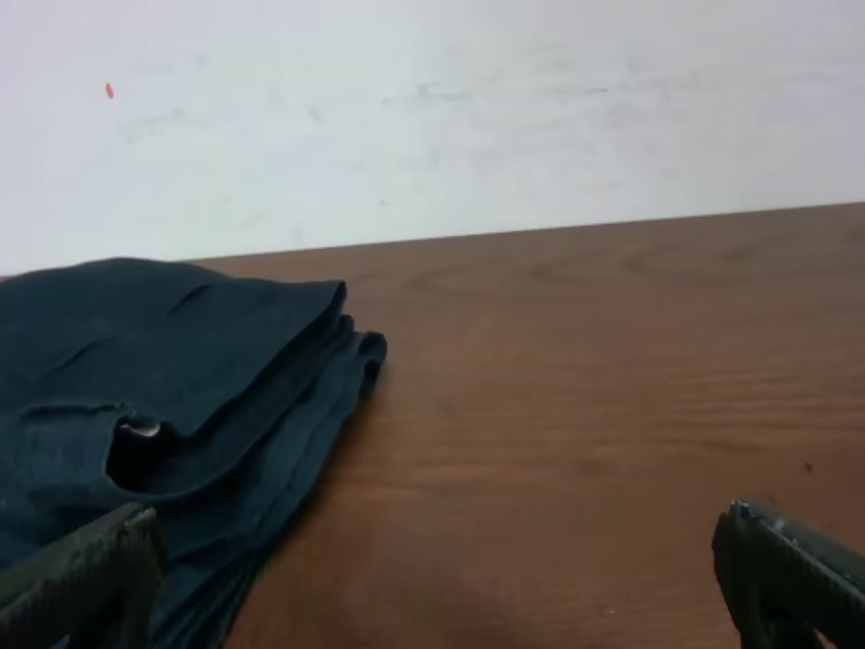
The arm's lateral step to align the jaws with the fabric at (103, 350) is 0.177 metres to the left.
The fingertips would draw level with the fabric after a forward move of 0.198 metres.
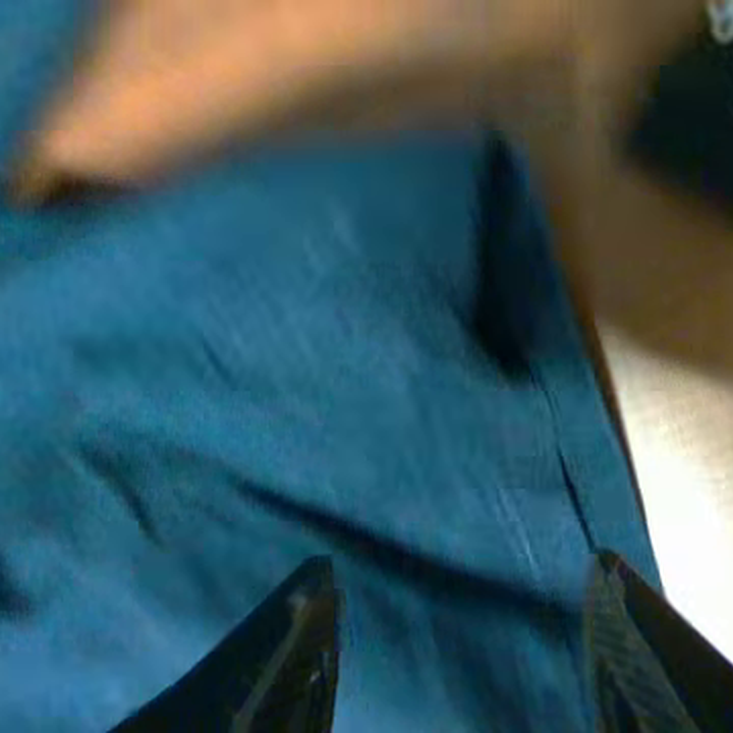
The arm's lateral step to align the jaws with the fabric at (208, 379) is 0.065 metres to the left.
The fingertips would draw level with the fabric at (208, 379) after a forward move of 0.082 metres.
